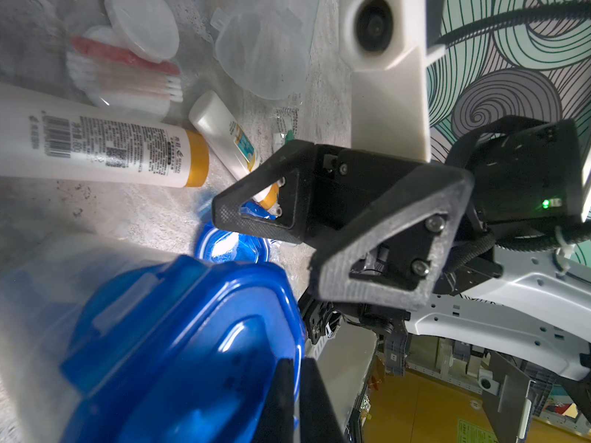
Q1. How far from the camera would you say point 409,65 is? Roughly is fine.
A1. approx. 12cm

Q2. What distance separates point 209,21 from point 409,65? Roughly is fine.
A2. approx. 19cm

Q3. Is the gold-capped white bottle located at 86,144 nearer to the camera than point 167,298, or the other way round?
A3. point 167,298

